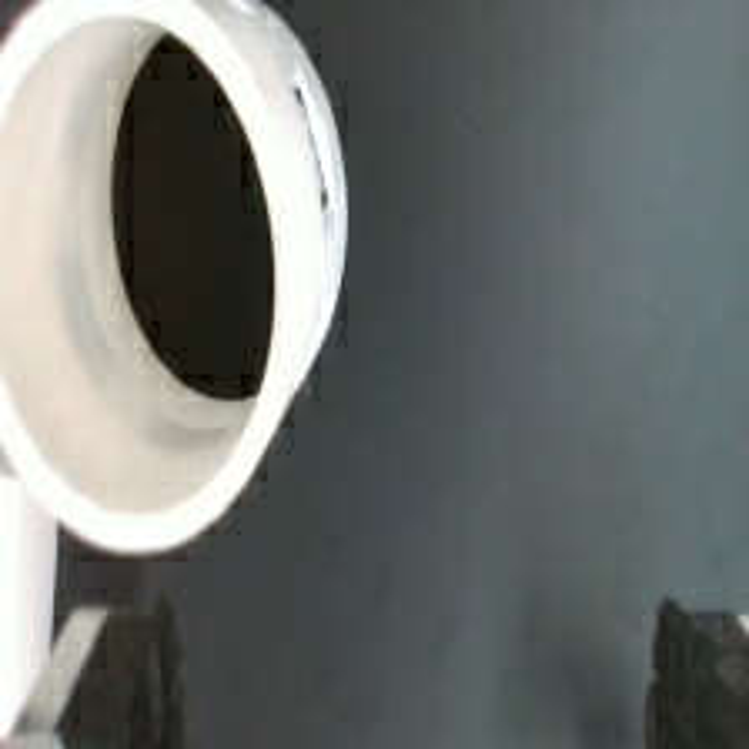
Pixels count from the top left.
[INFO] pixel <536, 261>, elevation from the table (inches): 0.0
